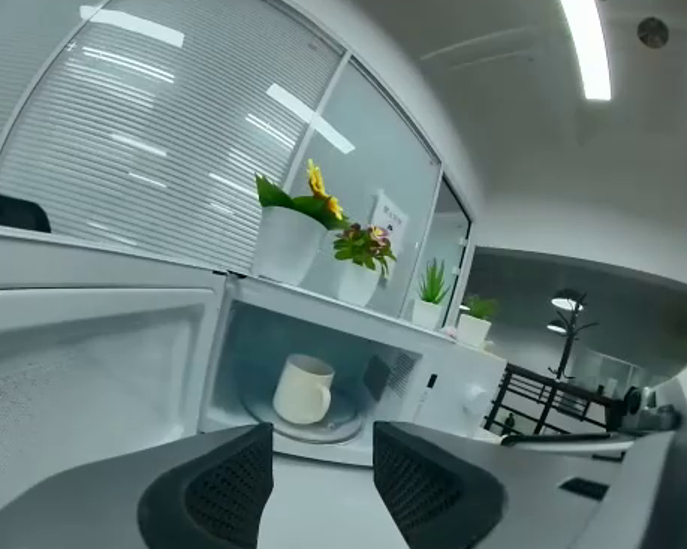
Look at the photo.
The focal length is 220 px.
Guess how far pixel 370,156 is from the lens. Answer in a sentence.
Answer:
I'd say 49.9 inches.
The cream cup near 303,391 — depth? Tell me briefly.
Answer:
Roughly 11.6 inches.
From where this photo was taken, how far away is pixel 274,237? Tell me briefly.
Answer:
Maybe 12.0 inches.
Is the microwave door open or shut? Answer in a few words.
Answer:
It is open.
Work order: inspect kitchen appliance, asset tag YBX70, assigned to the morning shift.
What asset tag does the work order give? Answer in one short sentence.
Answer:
The asset tag is YBX70.
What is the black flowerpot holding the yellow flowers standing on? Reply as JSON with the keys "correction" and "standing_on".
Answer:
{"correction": "The flowerpot with the yellow flowers is white, not black.", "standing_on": "the top of the microwave"}
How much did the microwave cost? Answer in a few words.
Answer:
Can't tell from the photo.
